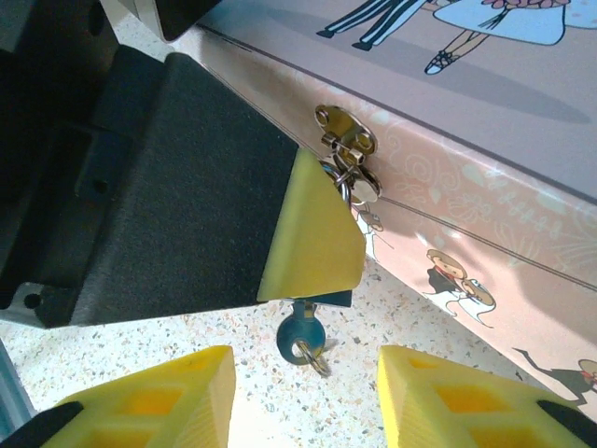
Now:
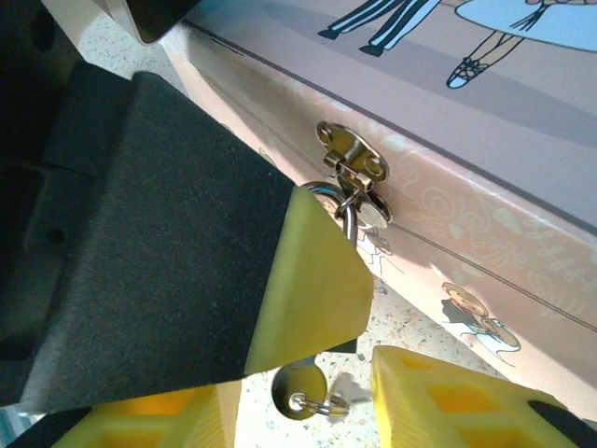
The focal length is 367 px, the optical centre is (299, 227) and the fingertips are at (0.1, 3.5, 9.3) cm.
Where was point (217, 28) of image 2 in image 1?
[228, 30]
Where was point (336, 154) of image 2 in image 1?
[332, 134]
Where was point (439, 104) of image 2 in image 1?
[418, 87]
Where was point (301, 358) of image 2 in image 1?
[303, 297]
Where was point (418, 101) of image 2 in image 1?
[401, 85]
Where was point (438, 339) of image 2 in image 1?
[429, 320]
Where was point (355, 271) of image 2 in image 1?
[349, 224]
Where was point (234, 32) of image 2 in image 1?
[243, 33]
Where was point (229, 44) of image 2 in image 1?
[239, 43]
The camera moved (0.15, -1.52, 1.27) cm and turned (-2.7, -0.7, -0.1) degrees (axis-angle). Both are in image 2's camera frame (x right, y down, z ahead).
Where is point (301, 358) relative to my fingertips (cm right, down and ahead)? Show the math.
In image 1: (303, 297)
Lens distortion: small
With the camera's turn undone = (303, 297) rotated by (2.7, 0.7, 0.1) degrees = (307, 279)
Parallax in y = 279 − 358 = -79 px
Pixels from centre = 279 − 227 = 52 px
Depth = (focal length × move down − pixels from centre × move ahead) / parallax = (367 × (-1.52) − 52 × 1.27) / (-79) = (-557.84 − 66.04) / (-79) = -623.88 / (-79) = 7.9 cm
Right of the camera = (x − centre x) × depth / focal length = (301 − 299) × 7.9 / 367 = 0.0 cm
Down from the camera = (y − centre y) × depth / focal length = (358 − 227) × 7.9 / 367 = 2.8 cm
From the fingertips = (right, down, depth) − fingertips = (0.0, 2.8, 7.9) − (0.1, 3.5, 9.3) = (-0.1, -0.7, -1.4) cm
Between the fingers? maybe
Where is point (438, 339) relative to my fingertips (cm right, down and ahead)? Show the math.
In image 1: (429, 320)
Lens distortion: small
With the camera's turn undone = (429, 320) rotated by (2.7, 0.7, 0.1) degrees = (432, 302)
Parallax in y = 302 − 339 = -37 px
Pixels from centre = 302 − 227 = 75 px
Depth = (focal length × move down − pixels from centre × move ahead) / parallax = (367 × (-1.52) − 75 × 1.27) / (-37) = (-557.84 − 95.25) / (-37) = -653.09 / (-37) = 17.7 cm
Right of the camera = (x − centre x) × depth / focal length = (438 − 299) × 17.7 / 367 = 6.7 cm
Down from the camera = (y − centre y) × depth / focal length = (339 − 227) × 17.7 / 367 = 5.4 cm
From the fingertips = (right, down, depth) − fingertips = (6.7, 5.4, 17.7) − (0.1, 3.5, 9.3) = (6.6, 1.9, 8.4) cm
Between the fingers? no
